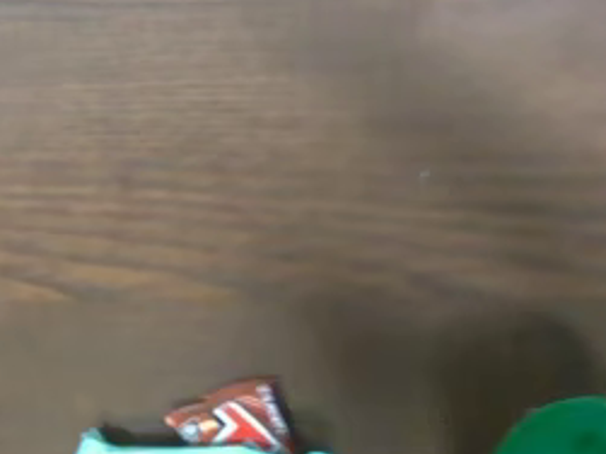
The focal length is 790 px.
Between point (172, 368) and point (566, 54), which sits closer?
point (172, 368)

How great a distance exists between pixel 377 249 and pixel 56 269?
0.532 ft

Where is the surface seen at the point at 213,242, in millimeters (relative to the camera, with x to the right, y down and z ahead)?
(-46, 8, 396)

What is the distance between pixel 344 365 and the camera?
362mm

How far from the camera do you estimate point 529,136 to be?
0.411m

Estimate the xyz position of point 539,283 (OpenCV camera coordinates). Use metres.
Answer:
(0.102, 0.026, 0.375)

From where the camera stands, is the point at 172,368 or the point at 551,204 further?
the point at 551,204

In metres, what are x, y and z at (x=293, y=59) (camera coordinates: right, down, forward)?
(-0.008, -0.092, 0.446)

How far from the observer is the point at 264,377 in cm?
36.1

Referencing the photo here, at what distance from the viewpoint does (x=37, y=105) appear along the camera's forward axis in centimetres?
44.7

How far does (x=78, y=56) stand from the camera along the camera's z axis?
18.14 inches

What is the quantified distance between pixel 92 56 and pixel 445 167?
21.2cm

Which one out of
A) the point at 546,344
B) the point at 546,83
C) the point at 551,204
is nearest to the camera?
the point at 546,344

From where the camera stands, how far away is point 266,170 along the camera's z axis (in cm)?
41.4

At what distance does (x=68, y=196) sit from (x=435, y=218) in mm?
190

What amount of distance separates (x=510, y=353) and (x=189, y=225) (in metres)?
0.162

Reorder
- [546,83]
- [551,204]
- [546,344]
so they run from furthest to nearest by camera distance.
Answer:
[546,83]
[551,204]
[546,344]

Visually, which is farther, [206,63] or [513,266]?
[206,63]

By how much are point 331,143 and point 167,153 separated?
8.7 cm

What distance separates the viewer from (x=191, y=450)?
315 mm

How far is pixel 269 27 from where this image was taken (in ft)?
1.502

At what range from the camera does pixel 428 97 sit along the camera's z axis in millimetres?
427

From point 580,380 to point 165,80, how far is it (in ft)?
0.855
